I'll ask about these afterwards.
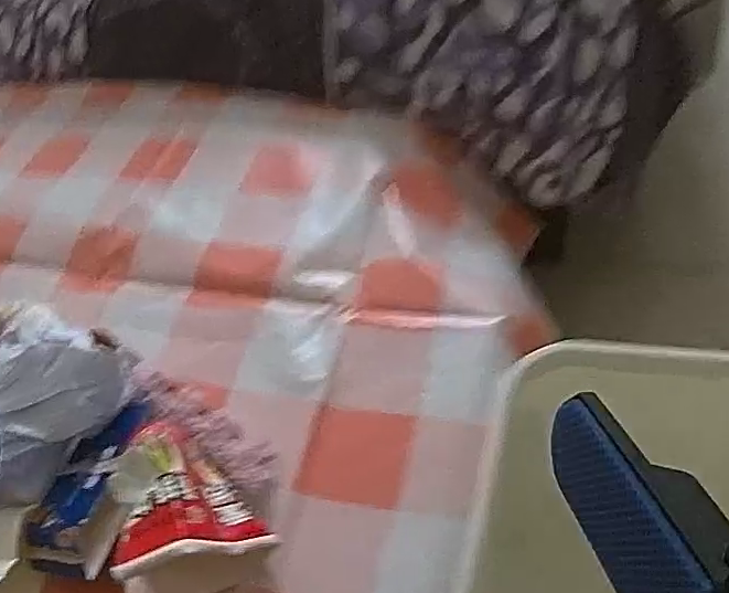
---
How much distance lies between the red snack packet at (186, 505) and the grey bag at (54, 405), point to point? ~97 mm.
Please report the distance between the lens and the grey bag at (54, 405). ~330 mm.
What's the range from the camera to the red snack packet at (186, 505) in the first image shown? ~294 mm.
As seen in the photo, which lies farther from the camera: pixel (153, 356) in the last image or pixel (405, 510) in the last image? Pixel (153, 356) in the last image.
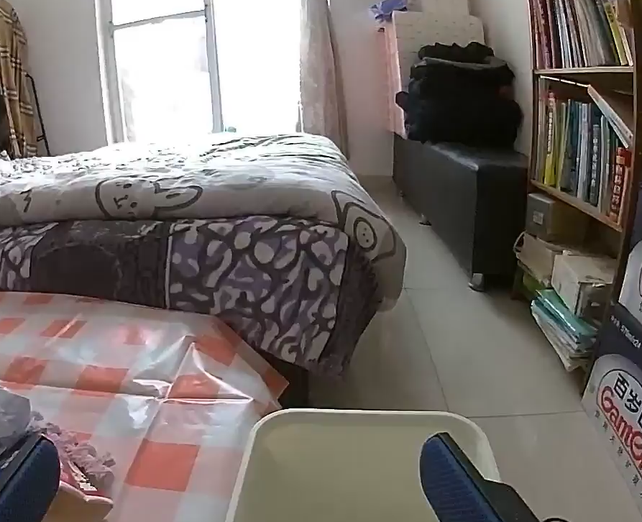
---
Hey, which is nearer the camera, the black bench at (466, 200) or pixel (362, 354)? Pixel (362, 354).
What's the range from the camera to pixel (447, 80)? ~1684 mm.
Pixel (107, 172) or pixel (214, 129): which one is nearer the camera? Pixel (107, 172).
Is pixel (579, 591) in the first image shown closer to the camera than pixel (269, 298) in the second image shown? Yes.
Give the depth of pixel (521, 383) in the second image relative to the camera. ~888 mm.
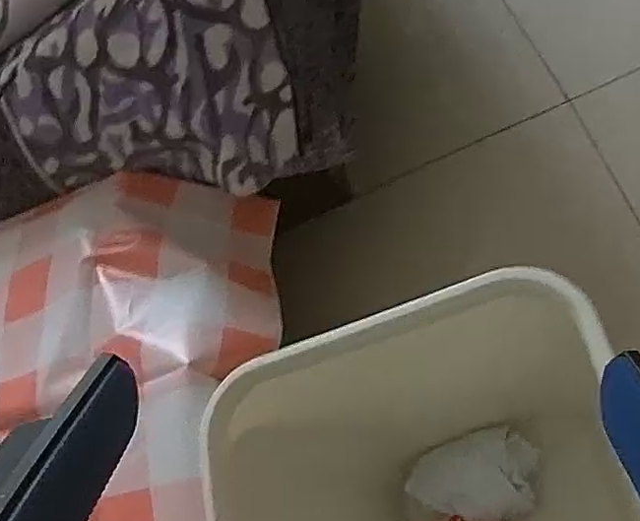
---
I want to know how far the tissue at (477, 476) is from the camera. ~452 mm.
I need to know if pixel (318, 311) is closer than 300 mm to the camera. No.
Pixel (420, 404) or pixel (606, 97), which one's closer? Pixel (420, 404).
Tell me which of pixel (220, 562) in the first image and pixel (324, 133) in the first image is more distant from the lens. Pixel (324, 133) in the first image.
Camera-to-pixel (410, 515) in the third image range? ~491 mm.
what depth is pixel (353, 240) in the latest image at ~685 mm.
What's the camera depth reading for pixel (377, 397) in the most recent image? ~377 mm.
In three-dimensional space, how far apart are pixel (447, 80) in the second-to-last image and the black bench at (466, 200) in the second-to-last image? ~681 mm.
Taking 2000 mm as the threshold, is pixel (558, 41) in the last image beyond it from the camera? No.
